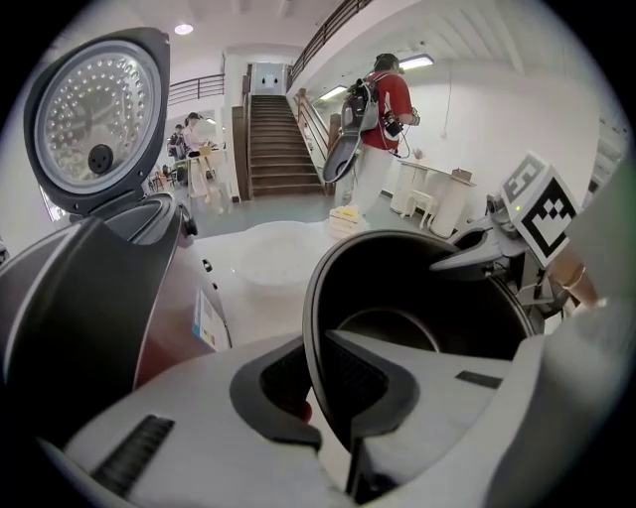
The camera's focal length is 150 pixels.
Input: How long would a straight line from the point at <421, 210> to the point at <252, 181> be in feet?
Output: 9.1
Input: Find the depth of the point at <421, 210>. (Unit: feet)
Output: 6.7
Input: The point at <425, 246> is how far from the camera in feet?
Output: 0.5
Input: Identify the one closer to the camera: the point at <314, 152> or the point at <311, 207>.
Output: point at <311, 207>
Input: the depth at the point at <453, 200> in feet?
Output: 4.2
